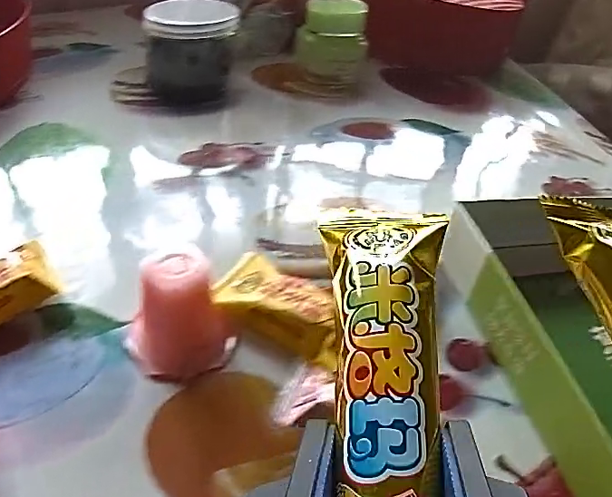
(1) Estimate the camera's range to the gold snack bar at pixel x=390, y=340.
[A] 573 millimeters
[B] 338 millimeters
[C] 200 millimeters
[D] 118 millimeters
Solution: D
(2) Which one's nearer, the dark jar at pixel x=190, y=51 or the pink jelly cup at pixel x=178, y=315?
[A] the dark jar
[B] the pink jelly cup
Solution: B
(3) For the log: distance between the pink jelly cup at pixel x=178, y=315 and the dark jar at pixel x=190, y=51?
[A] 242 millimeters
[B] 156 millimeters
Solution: A
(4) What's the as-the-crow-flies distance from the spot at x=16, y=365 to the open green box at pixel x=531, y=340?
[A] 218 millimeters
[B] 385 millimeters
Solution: A
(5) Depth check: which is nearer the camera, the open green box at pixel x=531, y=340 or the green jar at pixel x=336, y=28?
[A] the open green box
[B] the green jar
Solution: A
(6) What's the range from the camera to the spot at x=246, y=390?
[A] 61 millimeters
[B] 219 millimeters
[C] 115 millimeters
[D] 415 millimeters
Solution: B
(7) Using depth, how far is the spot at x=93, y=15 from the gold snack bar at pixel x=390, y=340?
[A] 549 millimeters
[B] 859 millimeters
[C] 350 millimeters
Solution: A
